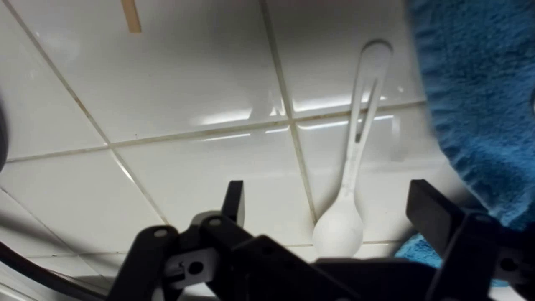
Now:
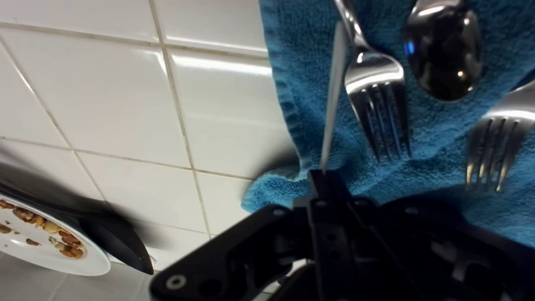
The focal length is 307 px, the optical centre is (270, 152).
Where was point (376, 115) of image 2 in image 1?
out of view
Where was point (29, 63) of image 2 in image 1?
[147, 174]
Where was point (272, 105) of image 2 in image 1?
[422, 152]
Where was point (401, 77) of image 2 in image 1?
out of view
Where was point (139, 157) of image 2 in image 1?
hidden
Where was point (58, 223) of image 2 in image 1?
out of view
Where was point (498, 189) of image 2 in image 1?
out of view
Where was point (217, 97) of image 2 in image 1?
[354, 159]
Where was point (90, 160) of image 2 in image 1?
hidden
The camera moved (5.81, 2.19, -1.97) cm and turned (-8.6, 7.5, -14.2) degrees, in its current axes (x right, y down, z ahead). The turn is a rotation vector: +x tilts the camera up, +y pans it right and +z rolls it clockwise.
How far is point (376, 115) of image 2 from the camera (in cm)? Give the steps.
Match in image 1: out of view, so can't triangulate
Depth by eye ~ 16.5 cm
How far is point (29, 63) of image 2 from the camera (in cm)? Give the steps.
Match in image 1: (147, 174)
Lens distortion: small
Corrected for the turn = (147, 174) rotated by (8.6, -7.5, 14.2) degrees = (101, 90)
Shift in x = 101 - 29 = 72 px
Pixels from centre = 101 - 270 = -169 px
Depth = (focal length * move right - pixels from centre * move ahead) / shift = (307 * 5.81 - (-169) * (-1.97)) / 72 = (1783.67 - 332.93) / 72 = 1450.74 / 72 = 20.1 cm
